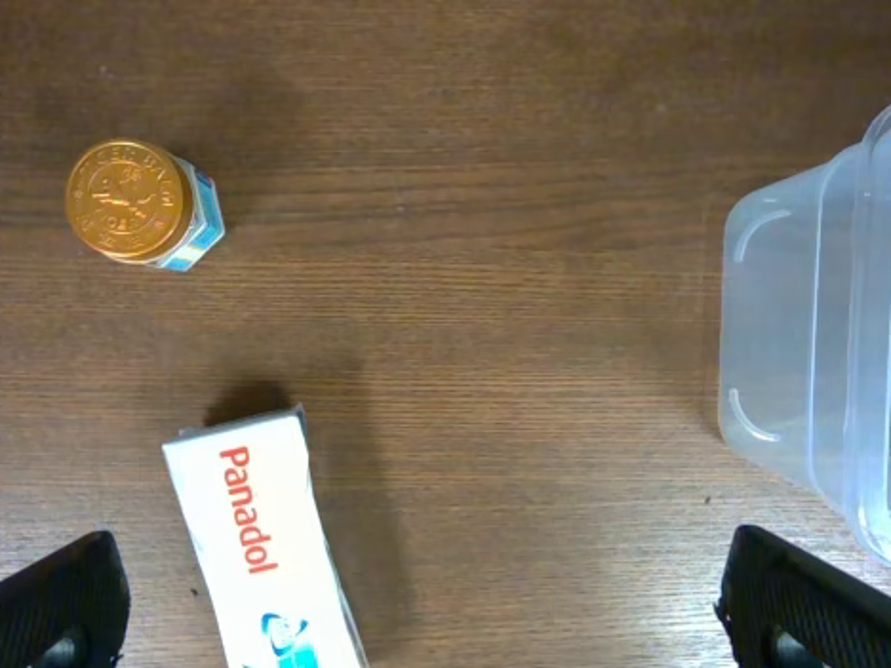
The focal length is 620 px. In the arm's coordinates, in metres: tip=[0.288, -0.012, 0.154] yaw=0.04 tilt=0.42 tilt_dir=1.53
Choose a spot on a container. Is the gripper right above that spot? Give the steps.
Container: pixel (878, 332)
Going straight down, the gripper lands at: (412, 411)
Offset right in the picture ~ 0.126 m
Offset up in the picture ~ 0.037 m
Picture right, in the arm's axes = (cos(yaw), sin(yaw)) = (cos(0.04), sin(0.04)) = (0.999, 0.040)
Picture up, in the arm's axes = (-sin(yaw), cos(yaw)) = (-0.040, 0.999)
Move = offset right * picture right + offset up * picture up = 0.126 * (0.999, 0.040) + 0.037 * (-0.040, 0.999) = (0.124, 0.042) m
Goal = tip + move = (0.288, -0.012) + (0.124, 0.042) = (0.412, 0.030) m
Length of the move = sqrt(0.124**2 + 0.042**2) = 0.131 m
Lined up (within 0.02 m)? 0.131 >= 0.02, so no
